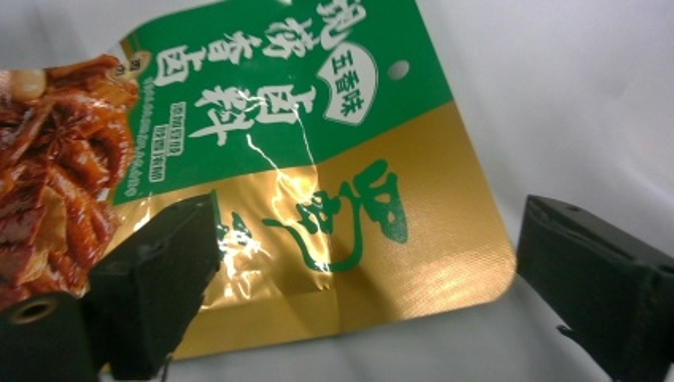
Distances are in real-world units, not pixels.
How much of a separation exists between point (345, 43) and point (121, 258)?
0.375 feet

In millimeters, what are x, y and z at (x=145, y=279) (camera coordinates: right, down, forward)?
(-35, 16, 62)

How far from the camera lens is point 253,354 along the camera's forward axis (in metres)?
0.113

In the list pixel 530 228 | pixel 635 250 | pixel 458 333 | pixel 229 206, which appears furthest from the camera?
pixel 229 206

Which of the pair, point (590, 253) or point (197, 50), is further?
point (197, 50)

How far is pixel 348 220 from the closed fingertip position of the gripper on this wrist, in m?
0.006

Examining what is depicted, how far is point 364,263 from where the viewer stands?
106mm

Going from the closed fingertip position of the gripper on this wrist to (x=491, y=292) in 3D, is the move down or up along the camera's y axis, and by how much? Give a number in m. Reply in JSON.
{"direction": "down", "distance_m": 0.018}

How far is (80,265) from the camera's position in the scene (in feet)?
0.416

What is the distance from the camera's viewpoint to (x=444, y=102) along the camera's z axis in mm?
108

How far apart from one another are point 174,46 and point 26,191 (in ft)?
0.295

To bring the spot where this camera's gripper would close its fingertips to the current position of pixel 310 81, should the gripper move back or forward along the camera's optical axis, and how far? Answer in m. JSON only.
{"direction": "forward", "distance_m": 0.030}

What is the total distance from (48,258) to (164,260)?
0.322 ft

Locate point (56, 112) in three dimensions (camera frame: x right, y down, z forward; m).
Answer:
(-0.136, -0.038, 0.167)

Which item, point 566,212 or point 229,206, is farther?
point 229,206

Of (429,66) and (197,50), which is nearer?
(429,66)

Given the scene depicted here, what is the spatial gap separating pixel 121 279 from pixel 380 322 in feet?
0.219

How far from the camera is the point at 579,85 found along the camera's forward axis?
0.434 ft

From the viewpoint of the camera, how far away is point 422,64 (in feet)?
0.388

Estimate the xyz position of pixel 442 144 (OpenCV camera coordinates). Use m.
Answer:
(0.032, -0.014, 0.104)

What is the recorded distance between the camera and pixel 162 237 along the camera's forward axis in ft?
0.232

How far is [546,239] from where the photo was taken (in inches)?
3.02

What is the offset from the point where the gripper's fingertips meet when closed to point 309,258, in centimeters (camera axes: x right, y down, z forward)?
(-1.8, 1.6, 0.1)

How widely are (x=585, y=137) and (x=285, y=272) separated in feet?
0.379

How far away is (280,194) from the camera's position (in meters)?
0.123

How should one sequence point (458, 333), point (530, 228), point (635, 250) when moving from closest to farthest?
point (635, 250)
point (530, 228)
point (458, 333)

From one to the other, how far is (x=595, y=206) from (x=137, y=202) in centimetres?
16.1
